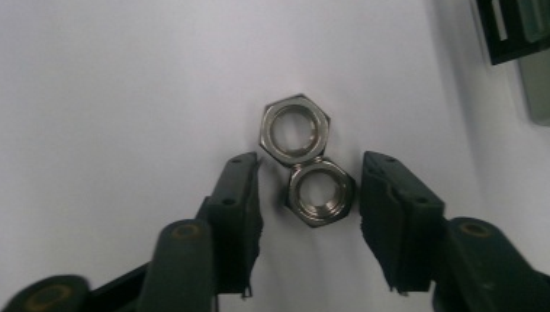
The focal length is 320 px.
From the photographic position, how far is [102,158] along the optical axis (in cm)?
10.6

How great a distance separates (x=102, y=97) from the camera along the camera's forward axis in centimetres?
10.5

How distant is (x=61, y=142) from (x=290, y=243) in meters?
0.08

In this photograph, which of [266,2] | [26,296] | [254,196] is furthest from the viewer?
[266,2]

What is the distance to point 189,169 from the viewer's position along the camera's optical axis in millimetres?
107

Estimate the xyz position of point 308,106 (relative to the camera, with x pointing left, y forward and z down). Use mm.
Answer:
(-10, 96, -15)

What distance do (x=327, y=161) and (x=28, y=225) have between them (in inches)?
4.07

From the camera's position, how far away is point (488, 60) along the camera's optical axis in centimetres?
10.3

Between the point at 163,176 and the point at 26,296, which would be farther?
the point at 163,176

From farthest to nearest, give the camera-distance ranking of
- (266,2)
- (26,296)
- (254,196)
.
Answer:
(266,2), (254,196), (26,296)

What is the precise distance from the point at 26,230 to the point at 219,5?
10.0 centimetres

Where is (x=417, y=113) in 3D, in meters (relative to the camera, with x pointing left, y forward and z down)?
(-0.048, 0.106, -0.014)

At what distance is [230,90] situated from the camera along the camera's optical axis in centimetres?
10.5

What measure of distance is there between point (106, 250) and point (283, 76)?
85 millimetres

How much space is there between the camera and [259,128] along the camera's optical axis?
10.6cm

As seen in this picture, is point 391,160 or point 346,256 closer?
point 391,160

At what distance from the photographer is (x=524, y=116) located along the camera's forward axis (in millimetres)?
105

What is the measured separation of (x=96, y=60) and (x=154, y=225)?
58 millimetres

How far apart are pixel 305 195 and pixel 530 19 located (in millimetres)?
80

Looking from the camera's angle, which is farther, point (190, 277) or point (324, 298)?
point (324, 298)

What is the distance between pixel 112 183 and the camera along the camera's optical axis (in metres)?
0.11

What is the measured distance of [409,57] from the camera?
104mm

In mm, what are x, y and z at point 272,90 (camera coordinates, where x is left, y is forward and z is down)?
(1, 105, -22)
